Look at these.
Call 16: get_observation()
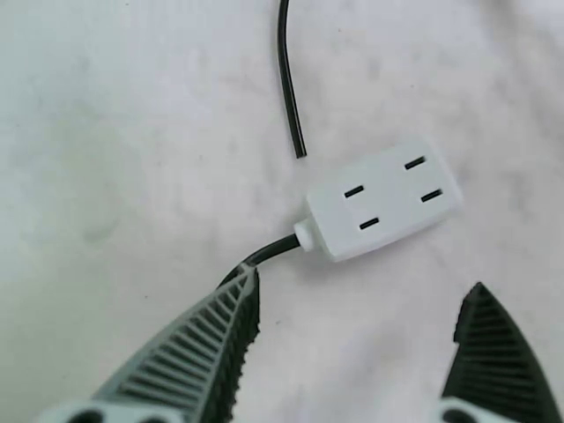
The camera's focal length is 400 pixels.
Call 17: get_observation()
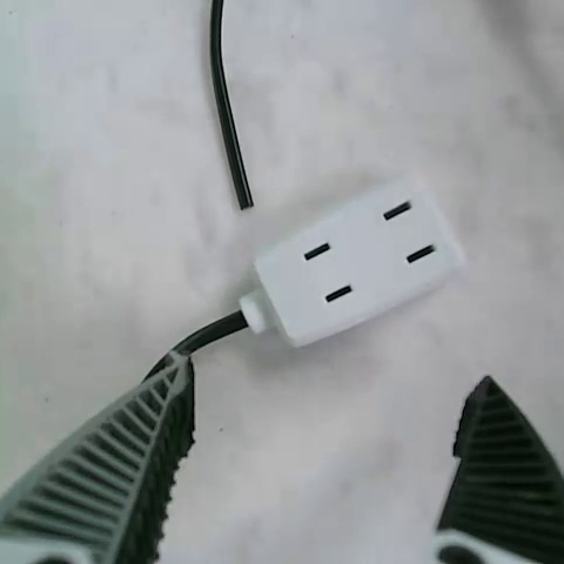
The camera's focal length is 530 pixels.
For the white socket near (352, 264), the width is 1.1 inches.
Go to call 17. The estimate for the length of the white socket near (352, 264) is 1.8 inches.
